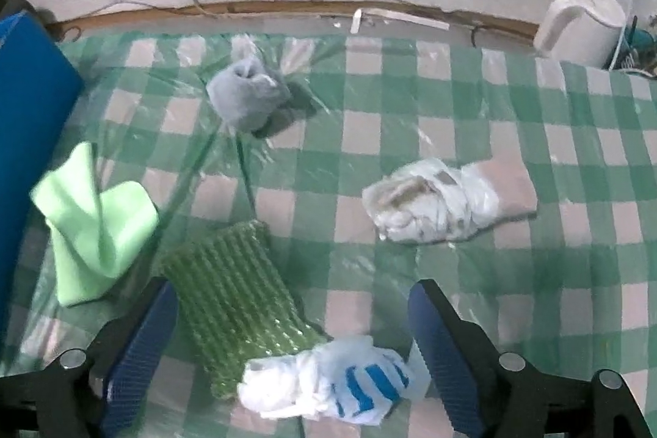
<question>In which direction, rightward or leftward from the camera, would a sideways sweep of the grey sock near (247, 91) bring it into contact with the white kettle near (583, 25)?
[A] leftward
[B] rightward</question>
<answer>[B]</answer>
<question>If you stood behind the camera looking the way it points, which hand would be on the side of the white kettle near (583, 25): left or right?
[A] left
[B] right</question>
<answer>[B]</answer>
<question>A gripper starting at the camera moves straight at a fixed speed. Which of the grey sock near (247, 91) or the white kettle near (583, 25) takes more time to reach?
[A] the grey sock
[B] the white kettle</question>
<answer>[B]</answer>
